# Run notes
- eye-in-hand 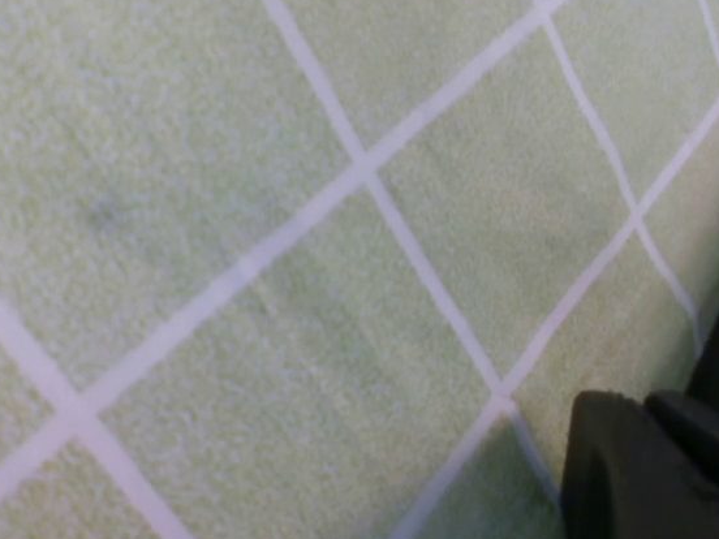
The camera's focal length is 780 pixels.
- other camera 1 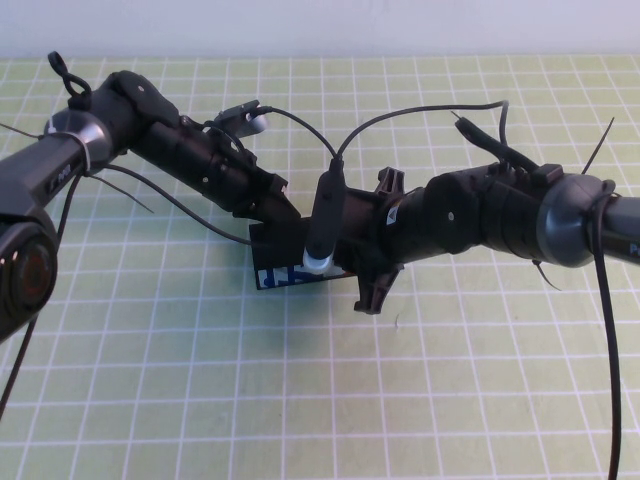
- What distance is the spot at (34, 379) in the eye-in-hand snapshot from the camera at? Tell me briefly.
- Roughly 7.3 centimetres.
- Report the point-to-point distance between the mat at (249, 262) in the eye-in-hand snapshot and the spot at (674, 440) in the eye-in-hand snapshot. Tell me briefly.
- ~5.5 centimetres
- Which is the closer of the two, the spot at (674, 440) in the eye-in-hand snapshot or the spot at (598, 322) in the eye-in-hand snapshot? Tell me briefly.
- I'd say the spot at (674, 440) in the eye-in-hand snapshot.
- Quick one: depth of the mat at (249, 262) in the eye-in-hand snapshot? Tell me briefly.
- It's about 8.9 centimetres away.
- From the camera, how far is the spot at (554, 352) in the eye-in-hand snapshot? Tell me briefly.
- Depth: 12.1 centimetres.
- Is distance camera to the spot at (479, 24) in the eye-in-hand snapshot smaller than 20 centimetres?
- yes
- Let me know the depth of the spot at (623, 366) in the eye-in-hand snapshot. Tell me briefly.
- Maybe 13.1 centimetres.
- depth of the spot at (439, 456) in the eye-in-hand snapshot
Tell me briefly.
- Close to 10.5 centimetres.
